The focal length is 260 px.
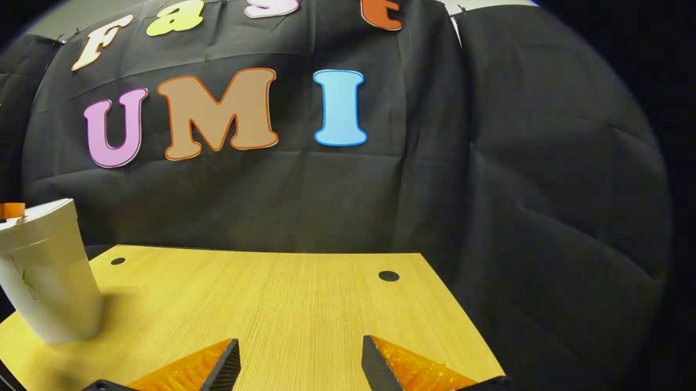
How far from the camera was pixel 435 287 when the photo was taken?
60.8 centimetres

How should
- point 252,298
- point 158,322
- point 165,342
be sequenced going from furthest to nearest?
point 252,298 > point 158,322 > point 165,342

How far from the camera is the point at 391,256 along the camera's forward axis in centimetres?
80.0

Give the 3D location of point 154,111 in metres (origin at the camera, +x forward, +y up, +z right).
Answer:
(0.631, 0.361, -0.588)

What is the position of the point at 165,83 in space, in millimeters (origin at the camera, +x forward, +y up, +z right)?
(619, 471, -540)

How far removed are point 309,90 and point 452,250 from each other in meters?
0.815

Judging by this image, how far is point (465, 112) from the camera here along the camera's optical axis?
0.840m

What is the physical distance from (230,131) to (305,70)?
315mm

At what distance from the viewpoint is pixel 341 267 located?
0.695 m

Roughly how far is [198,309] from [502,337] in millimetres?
987

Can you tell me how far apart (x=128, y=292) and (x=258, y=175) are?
53.5cm

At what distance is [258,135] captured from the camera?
2.392 ft

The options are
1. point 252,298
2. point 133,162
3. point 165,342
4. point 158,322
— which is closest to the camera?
point 165,342

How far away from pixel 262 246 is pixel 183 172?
15.10 inches

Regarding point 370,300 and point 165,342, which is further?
point 370,300

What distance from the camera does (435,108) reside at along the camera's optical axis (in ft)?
2.676

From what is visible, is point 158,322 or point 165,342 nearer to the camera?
point 165,342

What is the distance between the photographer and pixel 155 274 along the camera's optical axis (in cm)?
52.5

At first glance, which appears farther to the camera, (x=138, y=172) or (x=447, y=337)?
(x=138, y=172)

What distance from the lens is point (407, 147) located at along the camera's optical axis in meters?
0.819

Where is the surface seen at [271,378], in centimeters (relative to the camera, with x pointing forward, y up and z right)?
(26.6, -29.3, -9.8)

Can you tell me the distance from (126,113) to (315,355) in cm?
96.5

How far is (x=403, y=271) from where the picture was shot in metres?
0.691
